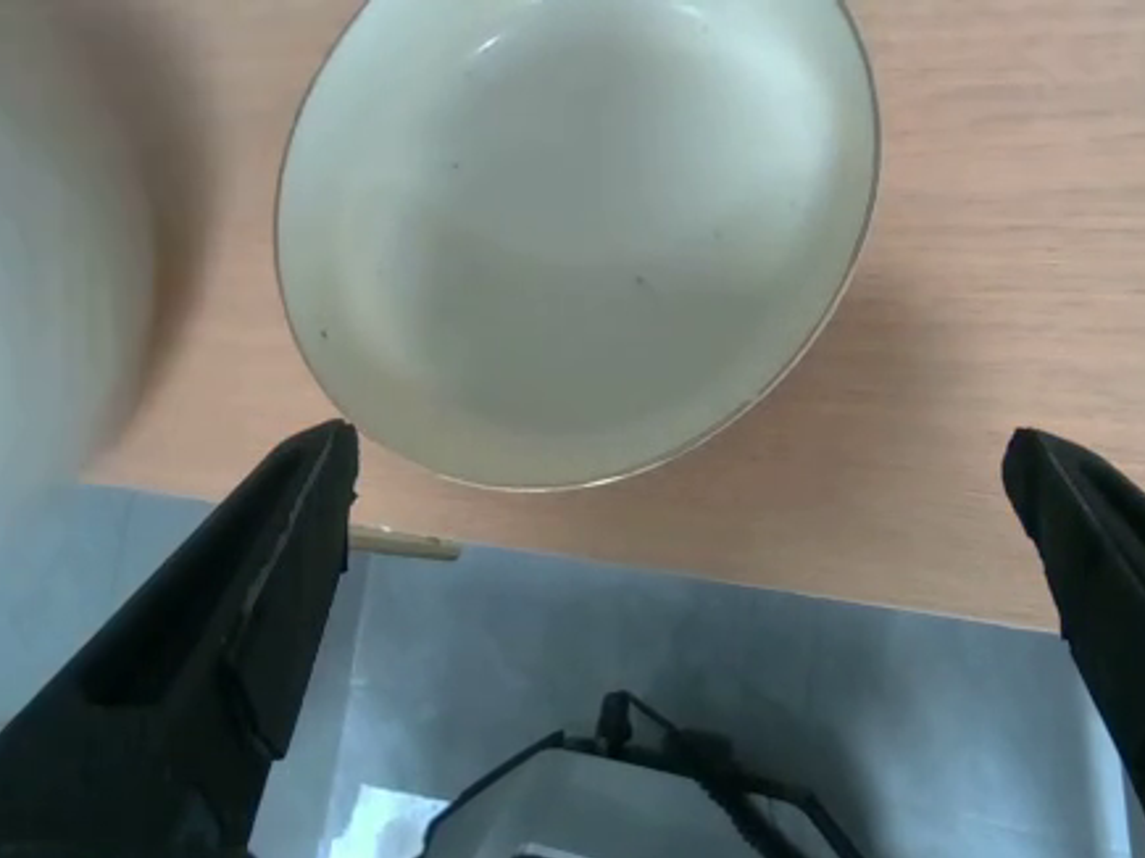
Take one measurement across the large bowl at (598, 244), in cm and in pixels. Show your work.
True span ≈ 13.6 cm
Opposite edges: (277, 244), (862, 244)
Span in pixels = 862 - 277 = 585 px
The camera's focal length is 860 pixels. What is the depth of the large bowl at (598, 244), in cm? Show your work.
Depth = focal length · true span / span in pixels = 860 · 13.6 / 585 = 20.0 cm
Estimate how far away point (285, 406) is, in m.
0.24
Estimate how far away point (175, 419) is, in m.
0.26
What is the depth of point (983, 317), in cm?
19.9
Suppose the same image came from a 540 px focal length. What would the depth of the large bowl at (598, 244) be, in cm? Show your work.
Depth = focal length · true span / span in pixels = 540 · 13.6 / 585 = 12.6 cm
